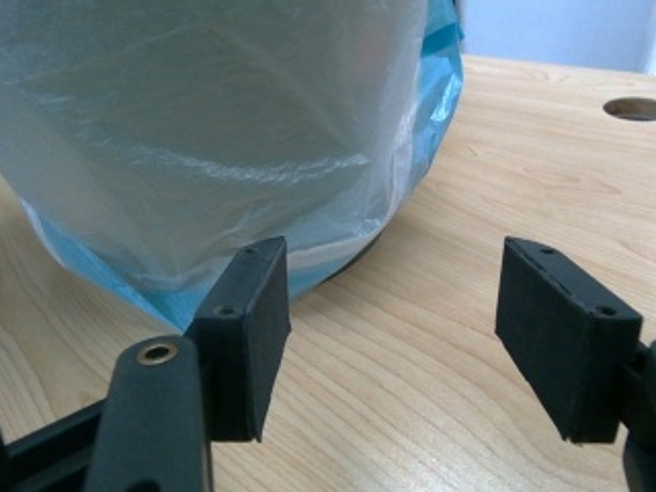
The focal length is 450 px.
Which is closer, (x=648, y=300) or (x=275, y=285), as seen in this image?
(x=275, y=285)

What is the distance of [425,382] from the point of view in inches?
7.30

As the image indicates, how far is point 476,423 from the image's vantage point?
16.7 cm

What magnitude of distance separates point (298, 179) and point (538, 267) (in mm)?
118

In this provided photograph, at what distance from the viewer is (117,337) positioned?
0.774 ft

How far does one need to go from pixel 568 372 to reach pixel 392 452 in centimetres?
10.8

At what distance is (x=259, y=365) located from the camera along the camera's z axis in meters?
0.08

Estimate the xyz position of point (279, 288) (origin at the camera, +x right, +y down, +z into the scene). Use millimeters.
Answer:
(-10, 9, 96)

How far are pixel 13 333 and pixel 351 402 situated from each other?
19.4 centimetres

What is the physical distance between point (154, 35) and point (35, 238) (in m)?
0.25

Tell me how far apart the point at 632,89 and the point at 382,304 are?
332 millimetres

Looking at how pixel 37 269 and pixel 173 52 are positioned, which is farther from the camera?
pixel 37 269

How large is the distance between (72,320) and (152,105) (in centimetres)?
15.2

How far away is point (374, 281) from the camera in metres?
0.24

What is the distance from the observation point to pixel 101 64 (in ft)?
0.49

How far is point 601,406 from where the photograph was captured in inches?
2.79

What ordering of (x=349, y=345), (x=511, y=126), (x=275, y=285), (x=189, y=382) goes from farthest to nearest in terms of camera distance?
1. (x=511, y=126)
2. (x=349, y=345)
3. (x=275, y=285)
4. (x=189, y=382)

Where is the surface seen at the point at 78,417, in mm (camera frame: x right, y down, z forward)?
(-36, 25, 67)

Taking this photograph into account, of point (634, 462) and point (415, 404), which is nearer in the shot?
point (634, 462)

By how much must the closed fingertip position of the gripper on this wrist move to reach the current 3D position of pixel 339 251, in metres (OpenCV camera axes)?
(-0.010, -0.004, 0.094)

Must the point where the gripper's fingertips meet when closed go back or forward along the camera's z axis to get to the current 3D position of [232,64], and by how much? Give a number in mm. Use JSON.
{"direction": "forward", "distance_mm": 40}

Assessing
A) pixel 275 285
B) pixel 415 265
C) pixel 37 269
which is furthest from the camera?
pixel 37 269

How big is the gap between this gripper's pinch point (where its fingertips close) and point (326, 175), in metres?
0.09

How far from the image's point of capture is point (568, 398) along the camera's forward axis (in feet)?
0.24

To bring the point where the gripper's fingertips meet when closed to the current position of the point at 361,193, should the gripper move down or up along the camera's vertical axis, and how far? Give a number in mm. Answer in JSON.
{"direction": "up", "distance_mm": 29}

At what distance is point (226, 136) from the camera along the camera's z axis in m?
0.17

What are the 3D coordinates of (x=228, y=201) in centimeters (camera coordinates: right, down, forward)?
(-4.0, -1.8, 18.6)
